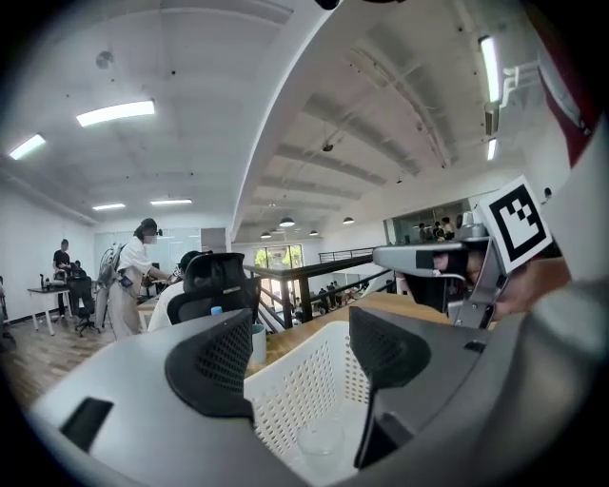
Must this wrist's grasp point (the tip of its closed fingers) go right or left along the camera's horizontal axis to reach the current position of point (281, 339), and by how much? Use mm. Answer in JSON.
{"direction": "left", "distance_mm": 101}

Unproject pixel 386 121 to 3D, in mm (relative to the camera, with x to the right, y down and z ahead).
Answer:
(1851, -2603, 2350)

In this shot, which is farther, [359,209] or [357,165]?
[359,209]

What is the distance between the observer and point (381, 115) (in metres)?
2.209

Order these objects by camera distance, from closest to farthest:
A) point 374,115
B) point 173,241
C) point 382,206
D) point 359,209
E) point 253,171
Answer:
point 253,171, point 374,115, point 173,241, point 382,206, point 359,209

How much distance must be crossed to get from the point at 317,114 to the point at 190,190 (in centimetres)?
472.7

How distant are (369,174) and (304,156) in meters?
2.864

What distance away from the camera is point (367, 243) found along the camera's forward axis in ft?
20.835

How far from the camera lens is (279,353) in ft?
1.490

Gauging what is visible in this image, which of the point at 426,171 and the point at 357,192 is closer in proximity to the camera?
the point at 426,171

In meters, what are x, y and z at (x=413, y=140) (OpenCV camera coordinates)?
(2.992, -2.683, 2.835)

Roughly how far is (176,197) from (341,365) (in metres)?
6.278

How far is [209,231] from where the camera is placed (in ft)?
14.778

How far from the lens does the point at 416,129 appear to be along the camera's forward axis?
243.3 centimetres

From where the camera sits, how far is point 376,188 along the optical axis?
597.6 centimetres

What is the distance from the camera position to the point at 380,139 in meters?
2.973

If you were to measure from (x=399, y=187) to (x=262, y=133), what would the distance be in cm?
626.0

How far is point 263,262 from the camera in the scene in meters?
7.050

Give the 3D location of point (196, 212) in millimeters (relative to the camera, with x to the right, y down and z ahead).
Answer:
(-3673, -938, 4296)

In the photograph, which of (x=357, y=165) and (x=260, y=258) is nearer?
(x=357, y=165)

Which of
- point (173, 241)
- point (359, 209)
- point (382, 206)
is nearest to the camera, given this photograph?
point (173, 241)

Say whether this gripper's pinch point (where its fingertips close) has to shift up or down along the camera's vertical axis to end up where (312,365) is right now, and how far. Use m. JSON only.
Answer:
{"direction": "down", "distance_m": 0.163}

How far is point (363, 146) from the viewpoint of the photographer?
10.995 feet

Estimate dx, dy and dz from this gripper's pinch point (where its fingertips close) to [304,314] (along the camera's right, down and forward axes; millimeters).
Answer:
(4, 487, 856)

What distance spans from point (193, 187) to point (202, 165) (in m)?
1.403

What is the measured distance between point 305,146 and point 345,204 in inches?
172.42

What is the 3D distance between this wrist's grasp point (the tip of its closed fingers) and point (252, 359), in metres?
0.481
